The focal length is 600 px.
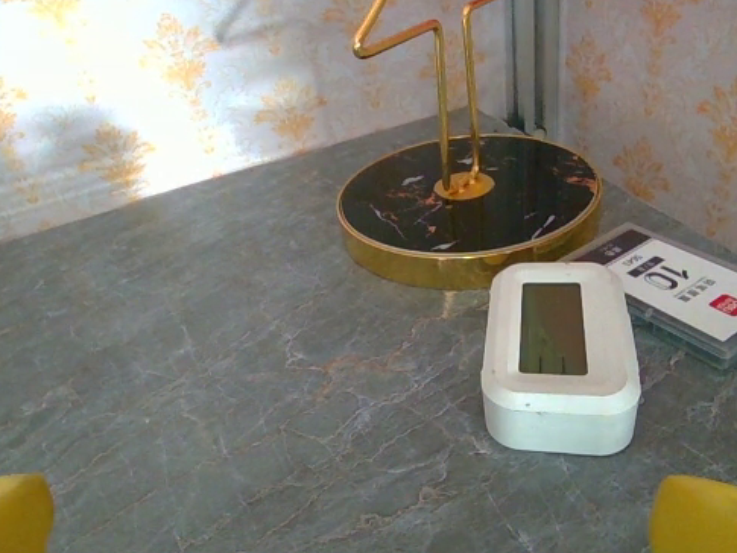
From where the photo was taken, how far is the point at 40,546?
8.9 cm

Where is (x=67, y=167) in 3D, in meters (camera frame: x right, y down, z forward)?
(-0.233, -0.084, 0.451)

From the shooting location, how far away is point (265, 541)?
0.207m

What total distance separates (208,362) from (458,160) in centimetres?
20.7

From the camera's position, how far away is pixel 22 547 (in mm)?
84

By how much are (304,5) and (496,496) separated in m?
0.382

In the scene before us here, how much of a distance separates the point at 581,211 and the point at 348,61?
251mm

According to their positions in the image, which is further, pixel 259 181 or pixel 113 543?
pixel 259 181

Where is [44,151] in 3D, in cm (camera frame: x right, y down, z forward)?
(-24.5, -9.5, 44.1)

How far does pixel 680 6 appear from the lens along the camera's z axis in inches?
14.24

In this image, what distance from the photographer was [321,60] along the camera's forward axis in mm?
472

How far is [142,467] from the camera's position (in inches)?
9.57

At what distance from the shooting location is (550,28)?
0.476 metres

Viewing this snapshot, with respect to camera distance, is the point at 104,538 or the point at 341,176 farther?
the point at 341,176

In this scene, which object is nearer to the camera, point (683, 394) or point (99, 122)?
point (683, 394)

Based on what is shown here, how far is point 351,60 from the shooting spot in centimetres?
48.0

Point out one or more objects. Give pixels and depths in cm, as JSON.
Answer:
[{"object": "labelled card", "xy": [687, 293], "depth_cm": 26.2}]

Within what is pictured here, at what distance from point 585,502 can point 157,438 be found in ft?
0.571
